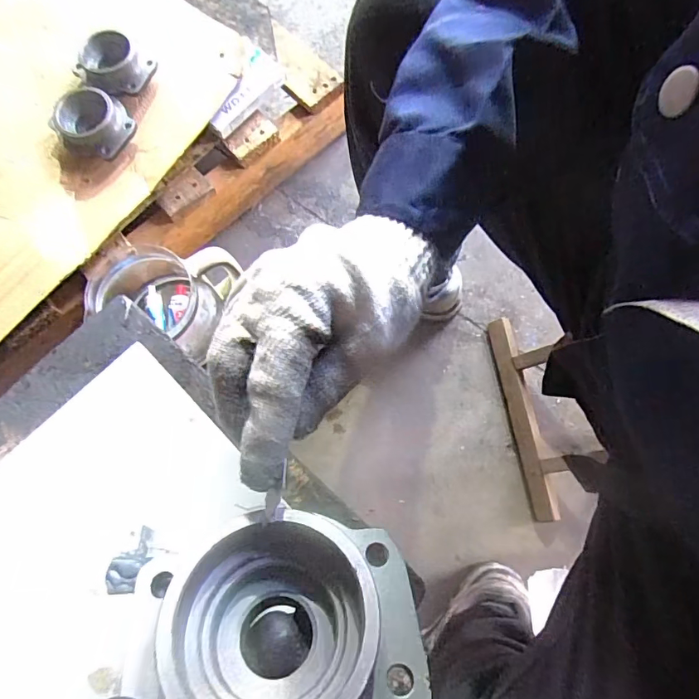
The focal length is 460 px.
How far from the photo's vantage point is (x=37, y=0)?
812mm

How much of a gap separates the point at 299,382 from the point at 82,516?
0.358m

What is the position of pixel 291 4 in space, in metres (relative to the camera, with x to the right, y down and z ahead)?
(-0.129, -0.764, 1.022)

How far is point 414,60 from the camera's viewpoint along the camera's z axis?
26.2 cm

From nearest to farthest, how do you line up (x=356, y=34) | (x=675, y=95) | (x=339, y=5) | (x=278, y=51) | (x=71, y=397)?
(x=675, y=95), (x=356, y=34), (x=71, y=397), (x=278, y=51), (x=339, y=5)

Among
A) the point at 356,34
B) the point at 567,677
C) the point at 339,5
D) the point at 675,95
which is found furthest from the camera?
the point at 339,5

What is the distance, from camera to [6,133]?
29.03 inches

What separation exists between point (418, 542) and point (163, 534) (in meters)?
0.390

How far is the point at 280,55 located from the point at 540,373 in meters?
0.684

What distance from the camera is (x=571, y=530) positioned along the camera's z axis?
0.668 meters

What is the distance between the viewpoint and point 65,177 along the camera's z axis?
0.705 metres

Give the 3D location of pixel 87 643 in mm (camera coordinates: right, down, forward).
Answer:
(-229, 257, 401)

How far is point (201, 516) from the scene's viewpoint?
41.9 centimetres

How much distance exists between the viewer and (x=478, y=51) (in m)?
0.231

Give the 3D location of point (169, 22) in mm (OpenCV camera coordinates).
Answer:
(-305, -553, 778)

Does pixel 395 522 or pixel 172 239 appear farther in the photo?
pixel 172 239

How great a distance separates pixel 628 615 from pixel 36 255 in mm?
794

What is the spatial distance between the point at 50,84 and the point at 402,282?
0.876m

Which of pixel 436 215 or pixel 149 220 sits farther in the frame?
pixel 149 220

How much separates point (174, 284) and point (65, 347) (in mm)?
279

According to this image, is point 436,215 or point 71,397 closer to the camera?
point 436,215

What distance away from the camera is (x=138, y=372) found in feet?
1.514

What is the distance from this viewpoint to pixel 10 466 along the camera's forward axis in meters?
0.440
